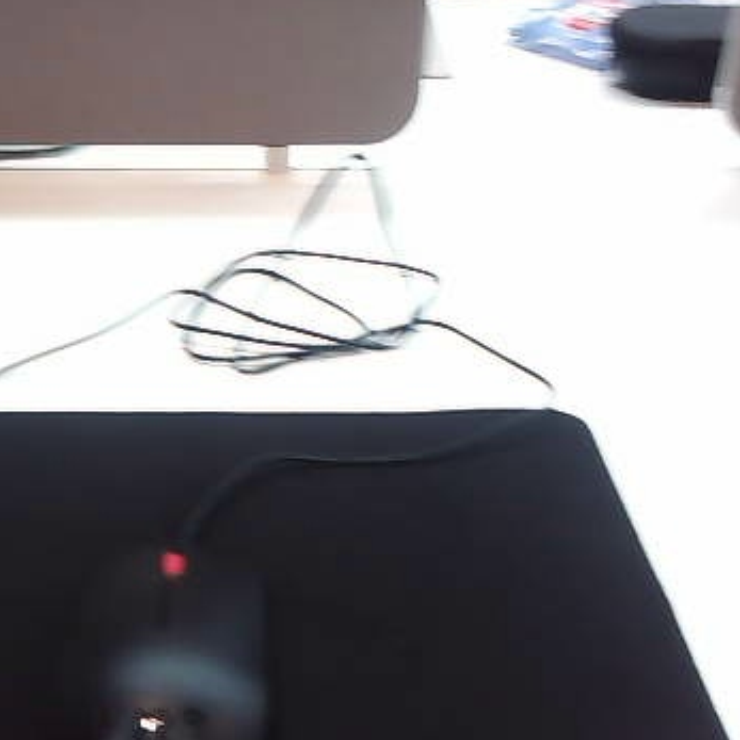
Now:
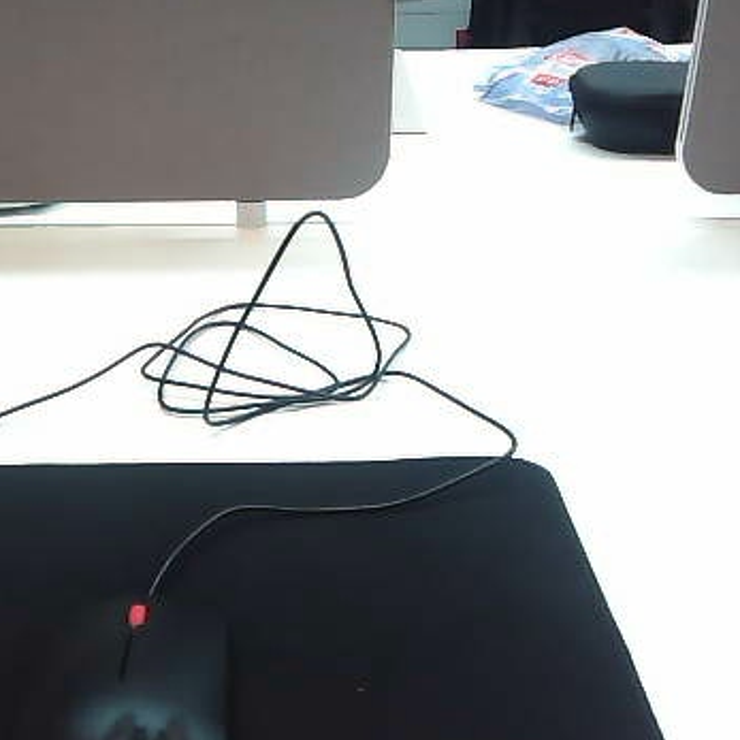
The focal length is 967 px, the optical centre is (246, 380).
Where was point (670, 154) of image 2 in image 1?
[706, 101]
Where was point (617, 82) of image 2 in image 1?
[653, 27]
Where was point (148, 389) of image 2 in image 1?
[176, 336]
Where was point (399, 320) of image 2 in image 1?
[430, 269]
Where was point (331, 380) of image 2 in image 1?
[363, 329]
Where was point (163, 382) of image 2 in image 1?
[191, 330]
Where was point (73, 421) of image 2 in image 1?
[101, 368]
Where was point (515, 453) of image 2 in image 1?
[552, 404]
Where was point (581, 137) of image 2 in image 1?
[615, 83]
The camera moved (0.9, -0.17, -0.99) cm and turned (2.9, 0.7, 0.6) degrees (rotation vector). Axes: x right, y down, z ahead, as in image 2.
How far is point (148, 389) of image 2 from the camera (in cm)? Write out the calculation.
In image 1: (176, 336)
Lens distortion: small
Corrected for the turn = (176, 336) rotated by (-2.9, -0.7, -0.6) degrees = (164, 386)
Disparity in x = 164 − 148 = 16 px
Pixels from centre = 164 − 246 = -82 px
Depth = (focal length × move right − pixels from centre × move ahead) ÷ disparity = (967 × 0.9 − (-82) × (-0.99)) ÷ 16 = (870.3 − 81.18) ÷ 16 = 789.12 ÷ 16 = 49.3 cm
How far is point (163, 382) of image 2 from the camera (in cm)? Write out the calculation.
In image 1: (191, 330)
Lens distortion: small
Corrected for the turn = (191, 330) rotated by (-2.9, -0.7, -0.6) degrees = (179, 380)
Disparity in x = 179 − 163 = 16 px
Pixels from centre = 179 − 246 = -67 px
Depth = (focal length × move right − pixels from centre × move ahead) ÷ disparity = (967 × 0.9 − (-67) × (-0.99)) ÷ 16 = (870.3 − 66.33) ÷ 16 = 803.97 ÷ 16 = 50.2 cm
